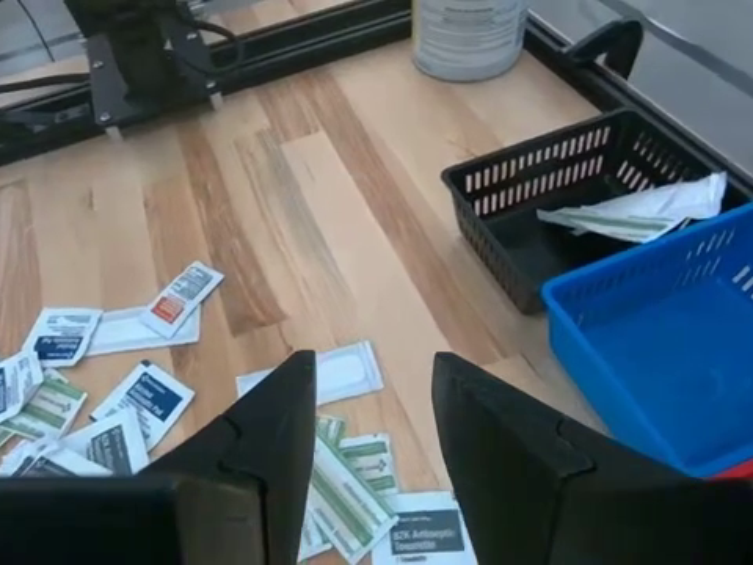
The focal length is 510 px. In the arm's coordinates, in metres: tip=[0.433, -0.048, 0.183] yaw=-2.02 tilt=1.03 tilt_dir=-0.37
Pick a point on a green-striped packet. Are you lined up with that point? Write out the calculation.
Green-striped packet: pixel (46, 418)
Going straight down, the gripper lands at: (397, 549)
Gap right in the picture ≈ -0.218 m
Gap up in the picture ≈ 0.079 m
Picture right, in the arm's axes = (cos(yaw), sin(yaw)) = (cos(-2.02), sin(-2.02)) = (-0.434, -0.901)
Picture up, in the arm's axes = (-sin(yaw), cos(yaw)) = (0.901, -0.434)
Move = gap right · picture right + gap up · picture up = -0.218 · (-0.434, -0.901) + 0.079 · (0.901, -0.434) = (0.166, 0.162) m
Goal = tip + move = (0.433, -0.048) + (0.166, 0.162) = (0.599, 0.114) m
Length of the move = √(0.166² + 0.162²) = 0.232 m
Lined up (within 0.02 m)? 0.232 ≥ 0.02, so no
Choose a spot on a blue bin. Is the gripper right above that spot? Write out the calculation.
Blue bin: pixel (691, 319)
Going straight down, the gripper lands at: (397, 549)
Gap right in the picture ≈ 0.192 m
Gap up in the picture ≈ 0.122 m
Picture right, in the arm's axes = (cos(yaw), sin(yaw)) = (cos(-2.02), sin(-2.02)) = (-0.434, -0.901)
Picture up, in the arm's axes = (-sin(yaw), cos(yaw)) = (0.901, -0.434)
Move = gap right · picture right + gap up · picture up = 0.192 · (-0.434, -0.901) + 0.122 · (0.901, -0.434) = (0.027, -0.226) m
Goal = tip + move = (0.433, -0.048) + (0.027, -0.226) = (0.460, -0.274) m
Length of the move = √(0.027² + (-0.226)²) = 0.228 m
Lined up (within 0.02 m)? 0.228 ≥ 0.02, so no
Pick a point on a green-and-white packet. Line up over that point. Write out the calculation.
Green-and-white packet: pixel (352, 512)
Going straight down, the gripper lands at: (397, 549)
Gap right in the picture ≈ -0.023 m
Gap up in the picture ≈ 0.019 m
Picture right, in the arm's axes = (cos(yaw), sin(yaw)) = (cos(-2.02), sin(-2.02)) = (-0.434, -0.901)
Picture up, in the arm's axes = (-sin(yaw), cos(yaw)) = (0.901, -0.434)
Move = gap right · picture right + gap up · picture up = -0.023 · (-0.434, -0.901) + 0.019 · (0.901, -0.434) = (0.027, 0.012) m
Goal = tip + move = (0.433, -0.048) + (0.027, 0.012) = (0.460, -0.036) m
Length of the move = √(0.027² + 0.012²) = 0.030 m
Lined up to begin with (within 0.02 m)? 0.030 ≥ 0.02, so no
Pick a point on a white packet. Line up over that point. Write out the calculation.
White packet: pixel (181, 297)
Going straight down, the gripper lands at: (397, 549)
Gap right in the picture ≈ -0.144 m
Gap up in the picture ≈ 0.169 m
Picture right, in the arm's axes = (cos(yaw), sin(yaw)) = (cos(-2.02), sin(-2.02)) = (-0.434, -0.901)
Picture up, in the arm's axes = (-sin(yaw), cos(yaw)) = (0.901, -0.434)
Move = gap right · picture right + gap up · picture up = -0.144 · (-0.434, -0.901) + 0.169 · (0.901, -0.434) = (0.215, 0.056) m
Goal = tip + move = (0.433, -0.048) + (0.215, 0.056) = (0.648, 0.008) m
Length of the move = √(0.215² + 0.056²) = 0.222 m
Lined up to begin with (within 0.02 m)? 0.222 ≥ 0.02, so no
